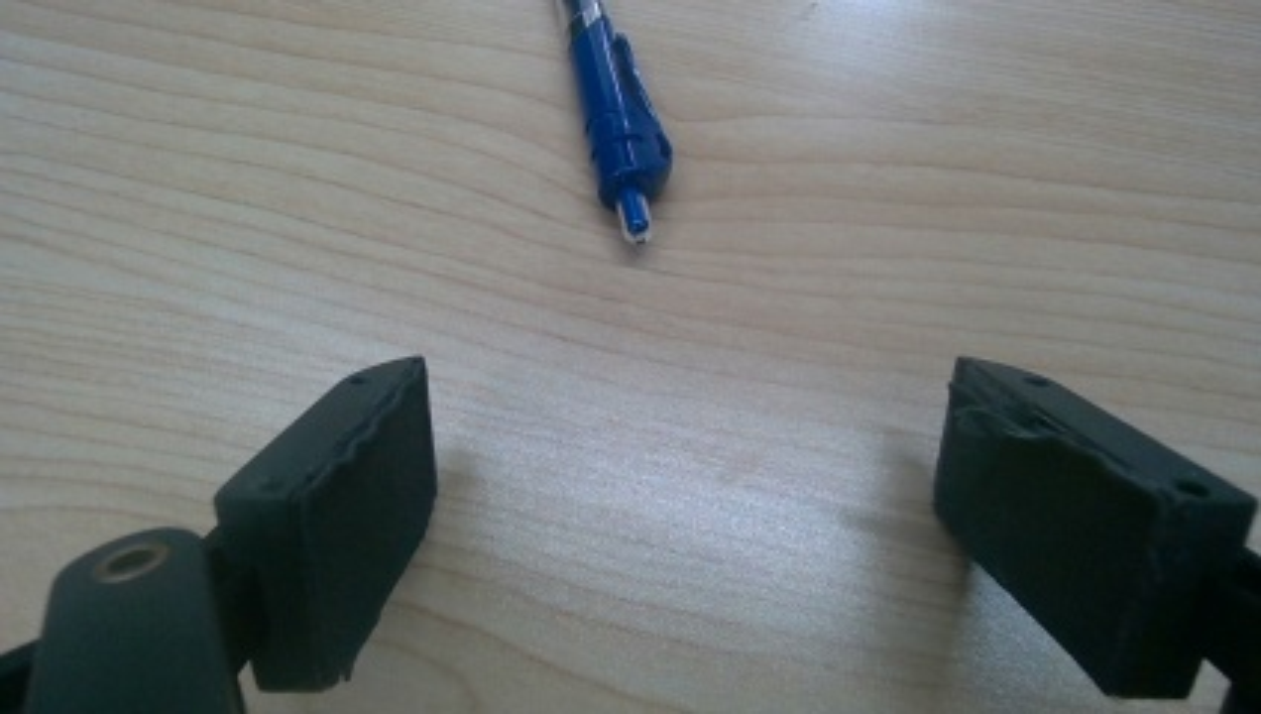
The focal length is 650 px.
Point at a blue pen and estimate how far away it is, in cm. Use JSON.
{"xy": [631, 153], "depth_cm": 12.6}
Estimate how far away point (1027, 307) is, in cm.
12.0
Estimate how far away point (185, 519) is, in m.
0.10
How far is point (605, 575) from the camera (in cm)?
9.8
